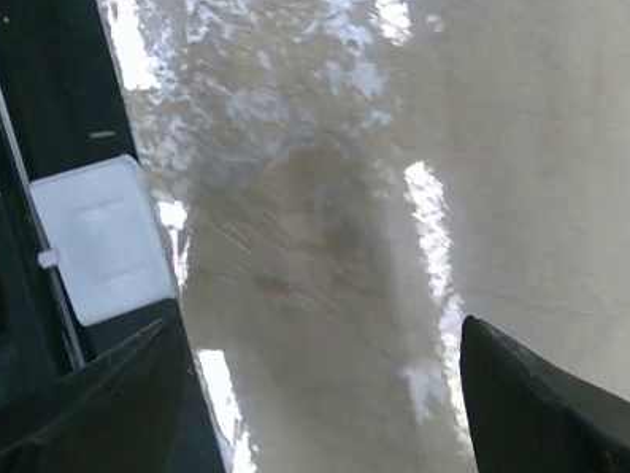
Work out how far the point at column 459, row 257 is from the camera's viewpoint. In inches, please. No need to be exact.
8
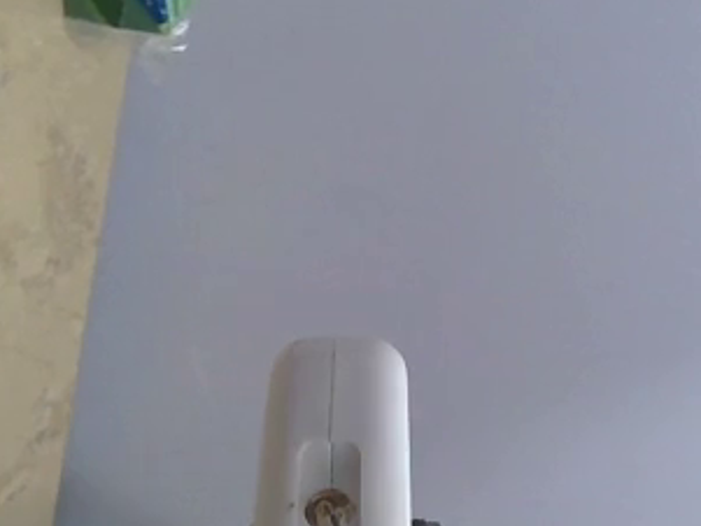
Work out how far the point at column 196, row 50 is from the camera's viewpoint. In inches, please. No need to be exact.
32
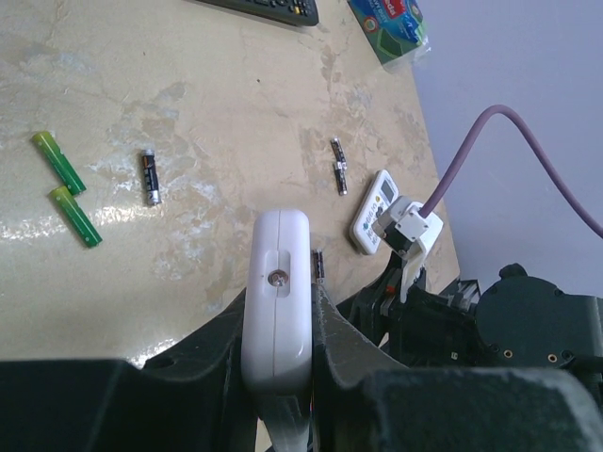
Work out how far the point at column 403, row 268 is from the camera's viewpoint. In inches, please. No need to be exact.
12
